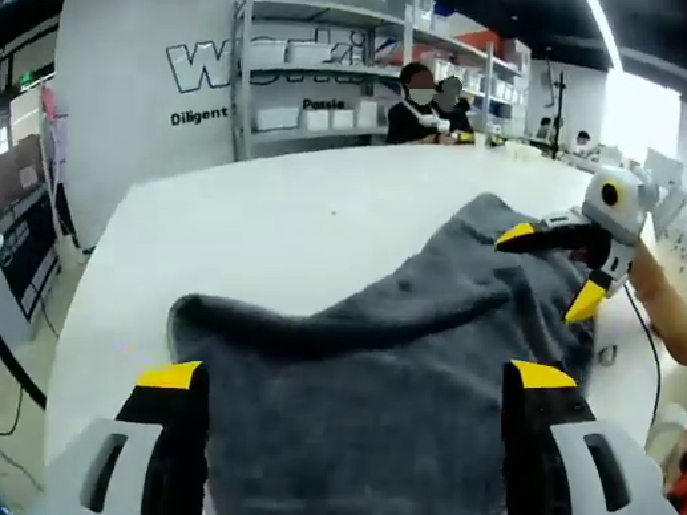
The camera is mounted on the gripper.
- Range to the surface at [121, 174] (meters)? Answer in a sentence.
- It's roughly 1.79 m from the lens.
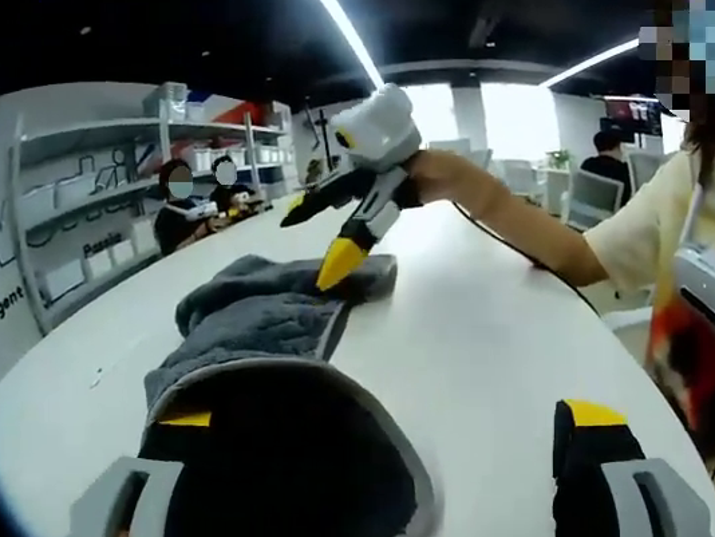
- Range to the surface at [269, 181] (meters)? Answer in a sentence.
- It's roughly 4.61 m from the lens.
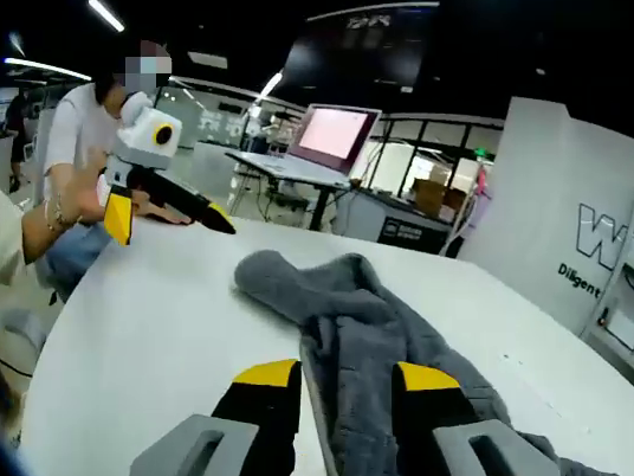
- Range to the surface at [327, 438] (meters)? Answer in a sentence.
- It's roughly 0.16 m from the lens.
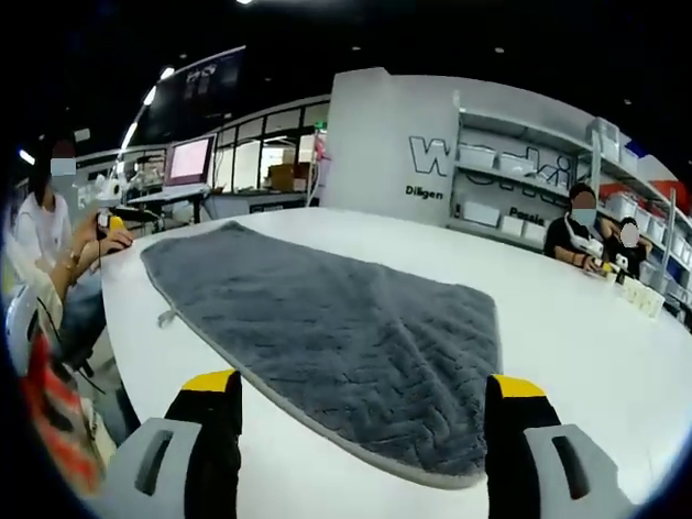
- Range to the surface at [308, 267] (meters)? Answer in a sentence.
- It's roughly 0.41 m from the lens.
